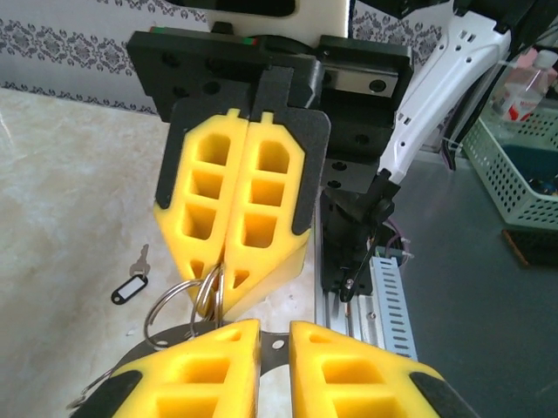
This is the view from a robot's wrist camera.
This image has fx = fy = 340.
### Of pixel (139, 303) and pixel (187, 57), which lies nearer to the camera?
pixel (187, 57)

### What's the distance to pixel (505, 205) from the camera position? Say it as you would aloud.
sixty-two centimetres

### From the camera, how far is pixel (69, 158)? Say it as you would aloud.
fifty-seven centimetres

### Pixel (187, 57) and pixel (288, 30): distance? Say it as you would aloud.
four centimetres

